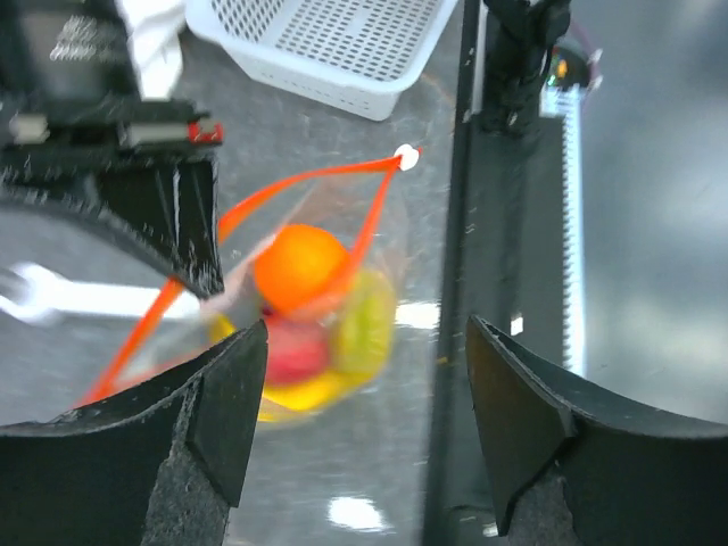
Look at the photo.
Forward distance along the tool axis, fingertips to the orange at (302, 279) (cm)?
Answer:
12.8 cm
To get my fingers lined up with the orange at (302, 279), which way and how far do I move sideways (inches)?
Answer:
1.9 in to the left
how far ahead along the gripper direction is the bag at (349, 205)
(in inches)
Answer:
12.0 in
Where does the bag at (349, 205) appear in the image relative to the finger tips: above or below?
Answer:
Above
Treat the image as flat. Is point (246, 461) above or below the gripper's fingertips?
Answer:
Below
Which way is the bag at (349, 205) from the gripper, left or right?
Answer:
Left
